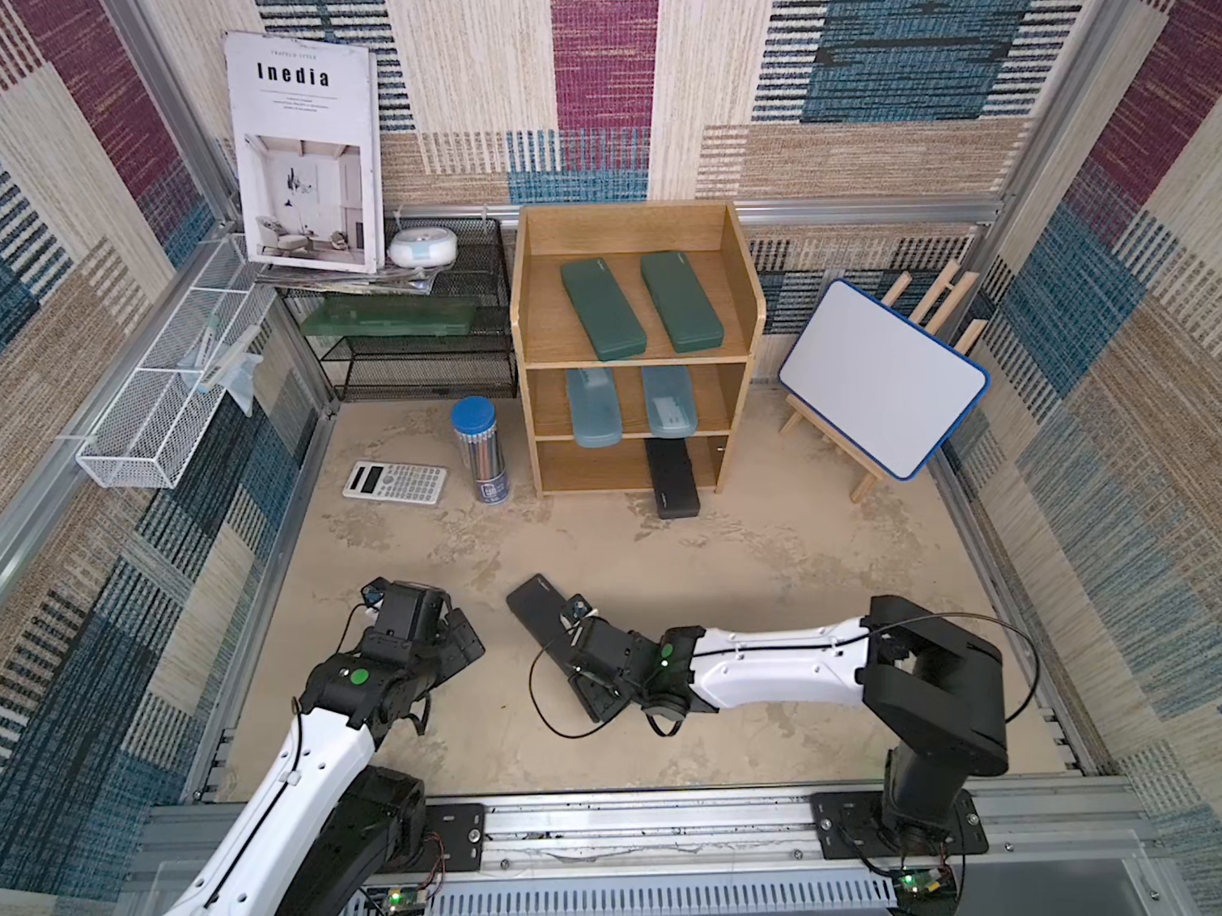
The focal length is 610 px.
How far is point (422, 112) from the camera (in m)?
0.85
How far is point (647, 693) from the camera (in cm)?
63.8
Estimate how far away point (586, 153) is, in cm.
90.5
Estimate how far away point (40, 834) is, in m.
0.62
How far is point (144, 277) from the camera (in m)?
0.78
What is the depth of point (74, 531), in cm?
67.1
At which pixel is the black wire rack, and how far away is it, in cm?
(392, 366), 121.1 cm
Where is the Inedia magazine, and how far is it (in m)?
(308, 112), 0.772 m
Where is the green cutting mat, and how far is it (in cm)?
(348, 315), 100.2 cm
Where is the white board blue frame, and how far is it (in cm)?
(910, 392), 89.2 cm
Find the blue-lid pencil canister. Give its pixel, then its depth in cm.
(474, 419), 93.3 cm
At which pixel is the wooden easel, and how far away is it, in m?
(936, 307), 0.914 m
